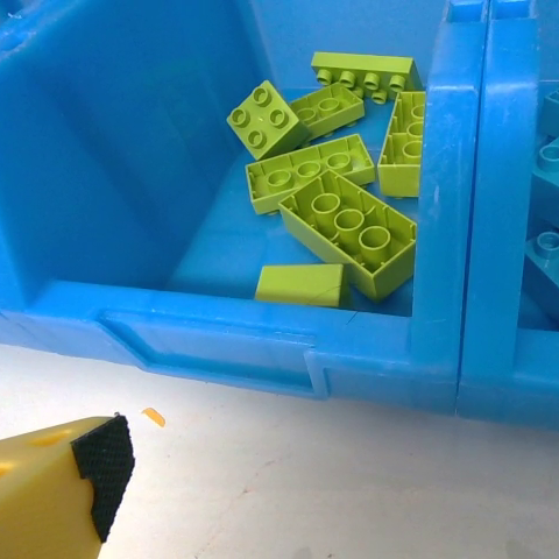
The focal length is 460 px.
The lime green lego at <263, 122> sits 0.198 m from the gripper's fingertips.
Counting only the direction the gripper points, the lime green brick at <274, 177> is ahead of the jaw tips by 0.169 m.
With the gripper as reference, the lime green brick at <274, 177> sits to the left.
